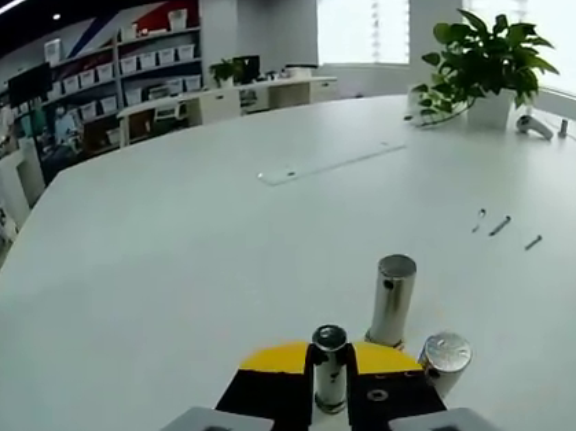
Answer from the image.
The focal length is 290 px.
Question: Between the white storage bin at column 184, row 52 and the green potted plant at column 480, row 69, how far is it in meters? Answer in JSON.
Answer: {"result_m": 4.845}

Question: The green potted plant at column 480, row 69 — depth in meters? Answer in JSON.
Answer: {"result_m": 0.642}

